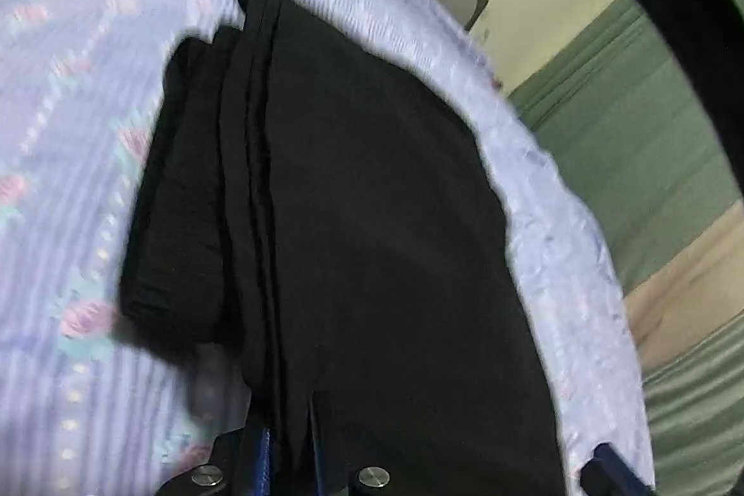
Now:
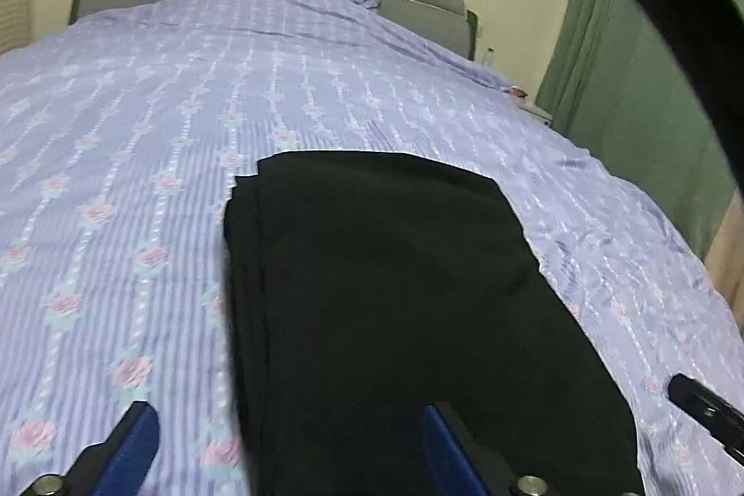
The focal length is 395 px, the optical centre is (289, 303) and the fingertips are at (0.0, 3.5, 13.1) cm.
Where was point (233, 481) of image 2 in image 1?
[93, 362]
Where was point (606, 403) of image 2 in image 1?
[531, 387]
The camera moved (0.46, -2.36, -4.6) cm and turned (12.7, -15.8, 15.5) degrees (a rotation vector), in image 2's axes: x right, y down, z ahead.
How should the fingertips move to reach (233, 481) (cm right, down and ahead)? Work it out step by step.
Same point in image 1: (93, 362)
Lens distortion: too large to triangulate
Depth: about 16.9 cm
Right of the camera: about -2.6 cm
Down from the camera: about 8.3 cm
Offset = (right, down, depth) - fingertips = (-2.6, 8.3, 16.9) - (0.0, 3.5, 13.1) = (-2.6, 4.8, 3.8) cm
Would closing now pinch that exact spot? no
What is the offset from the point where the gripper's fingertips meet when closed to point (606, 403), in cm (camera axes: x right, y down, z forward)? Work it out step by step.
Same point in image 1: (531, 387)
Lens distortion: too large to triangulate
Depth: about 20.7 cm
Right of the camera: about 22.7 cm
Down from the camera: about 7.2 cm
Offset = (right, down, depth) - fingertips = (22.7, 7.2, 20.7) - (0.0, 3.5, 13.1) = (22.7, 3.7, 7.6) cm
Would closing now pinch that exact spot? no
